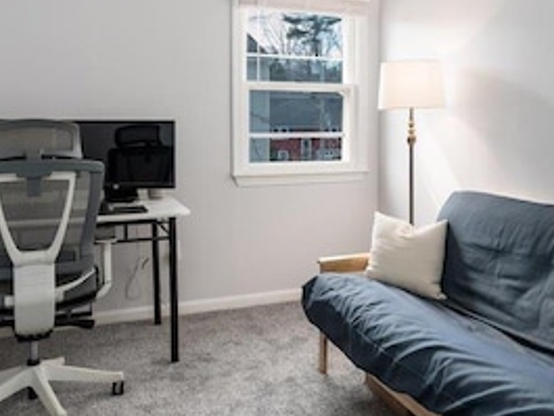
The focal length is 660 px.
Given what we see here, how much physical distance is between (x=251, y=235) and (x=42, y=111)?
55.6 inches

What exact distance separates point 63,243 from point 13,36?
5.28 ft

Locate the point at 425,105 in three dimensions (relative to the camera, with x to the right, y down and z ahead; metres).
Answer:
(0.81, -0.56, 3.48)

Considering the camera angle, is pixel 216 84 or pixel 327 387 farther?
pixel 216 84

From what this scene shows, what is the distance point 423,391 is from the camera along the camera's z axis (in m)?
2.04

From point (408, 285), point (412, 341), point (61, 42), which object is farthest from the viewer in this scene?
point (61, 42)

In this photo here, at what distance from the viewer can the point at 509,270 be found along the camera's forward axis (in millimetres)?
2600

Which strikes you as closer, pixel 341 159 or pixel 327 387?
pixel 327 387

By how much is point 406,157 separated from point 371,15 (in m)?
1.04

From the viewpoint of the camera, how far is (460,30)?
3.51 metres

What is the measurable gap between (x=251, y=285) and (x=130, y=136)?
1.25 meters

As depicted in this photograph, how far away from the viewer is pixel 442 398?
194 cm

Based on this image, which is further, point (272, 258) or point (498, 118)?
point (272, 258)

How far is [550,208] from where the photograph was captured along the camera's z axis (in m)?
2.62

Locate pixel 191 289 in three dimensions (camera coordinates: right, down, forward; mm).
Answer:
(-499, 489, 4299)

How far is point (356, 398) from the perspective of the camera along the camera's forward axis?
294cm

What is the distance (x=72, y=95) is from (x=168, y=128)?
23.5 inches

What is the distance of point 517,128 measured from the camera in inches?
122

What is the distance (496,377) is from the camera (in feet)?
6.01

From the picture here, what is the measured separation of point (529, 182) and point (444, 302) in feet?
2.43

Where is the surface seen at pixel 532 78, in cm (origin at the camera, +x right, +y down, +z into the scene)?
(121, -62, 297)

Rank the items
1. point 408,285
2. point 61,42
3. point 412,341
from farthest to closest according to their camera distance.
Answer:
point 61,42, point 408,285, point 412,341

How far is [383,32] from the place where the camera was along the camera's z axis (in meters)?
4.40
